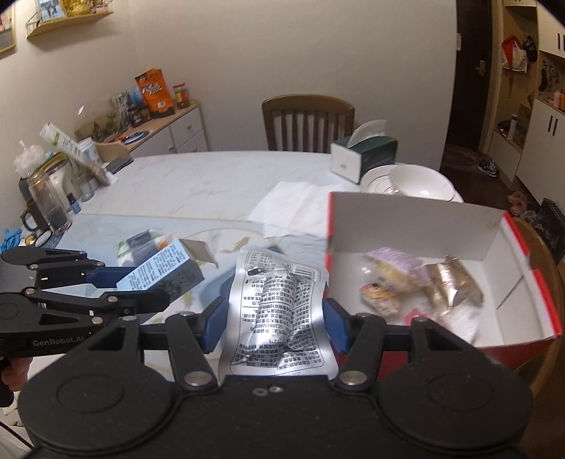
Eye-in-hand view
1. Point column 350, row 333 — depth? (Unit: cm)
9.6 cm
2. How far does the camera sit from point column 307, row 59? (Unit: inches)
38.6 in
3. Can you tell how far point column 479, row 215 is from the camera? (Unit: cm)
29.3 cm
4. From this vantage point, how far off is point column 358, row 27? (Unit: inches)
32.2 in
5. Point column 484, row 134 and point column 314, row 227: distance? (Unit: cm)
301.9 cm
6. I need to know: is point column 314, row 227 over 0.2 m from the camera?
Yes
